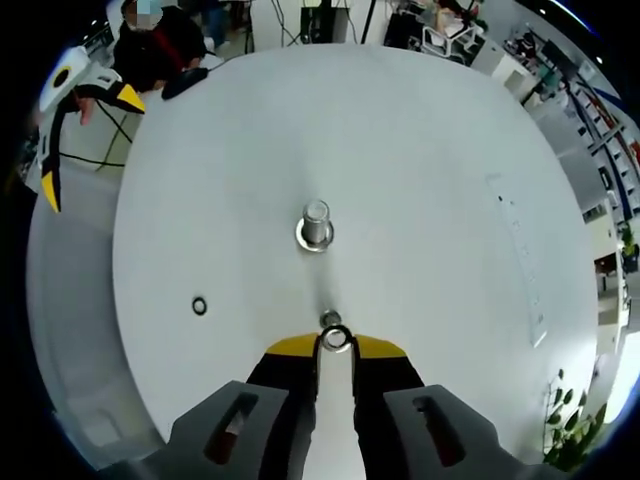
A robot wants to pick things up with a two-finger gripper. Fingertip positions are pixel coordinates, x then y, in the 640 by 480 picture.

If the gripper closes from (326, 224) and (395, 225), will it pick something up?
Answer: No

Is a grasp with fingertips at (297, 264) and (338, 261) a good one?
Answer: No

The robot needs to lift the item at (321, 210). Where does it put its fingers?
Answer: [[292, 224], [339, 228]]

